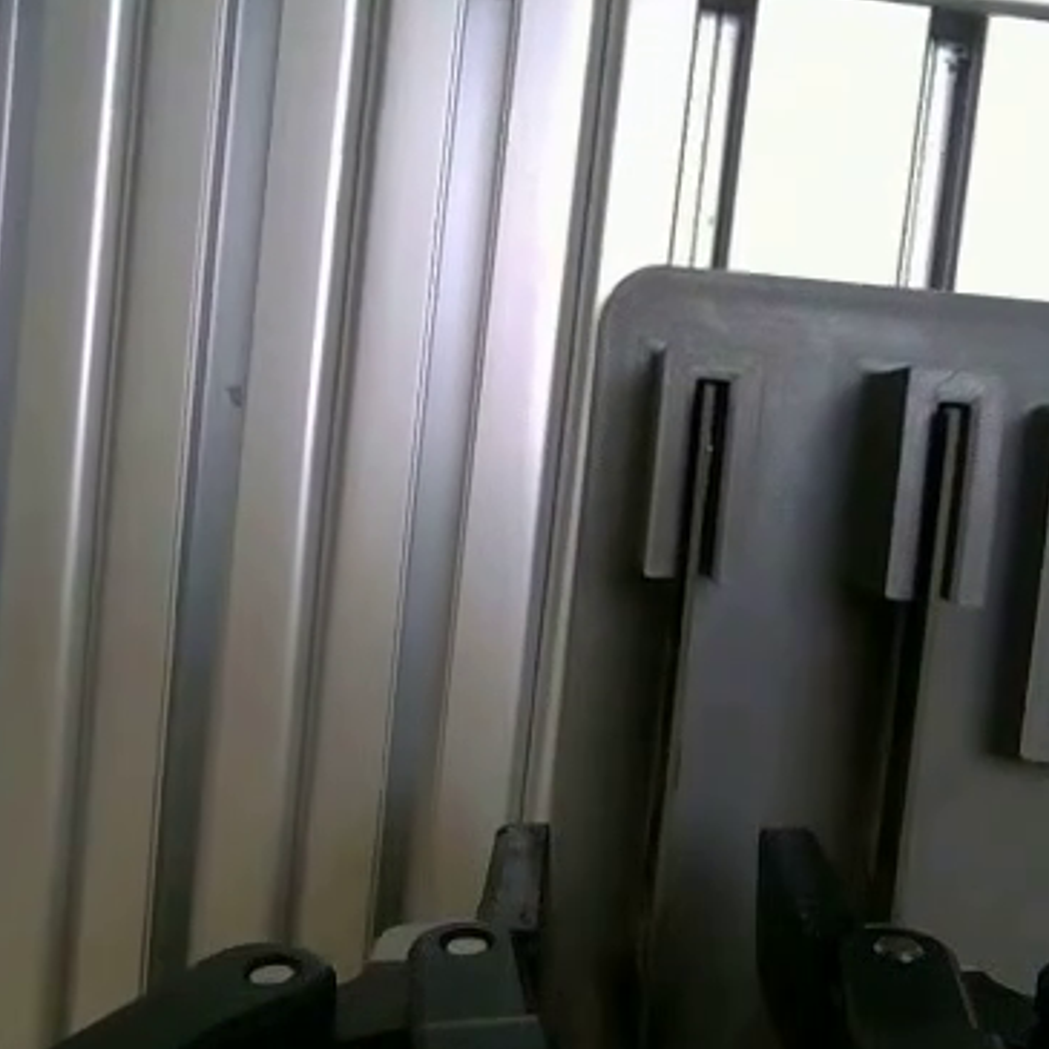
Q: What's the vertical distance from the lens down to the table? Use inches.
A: 7.7
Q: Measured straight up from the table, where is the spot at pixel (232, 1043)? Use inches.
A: 4.3
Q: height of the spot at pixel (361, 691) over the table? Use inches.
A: 0.0
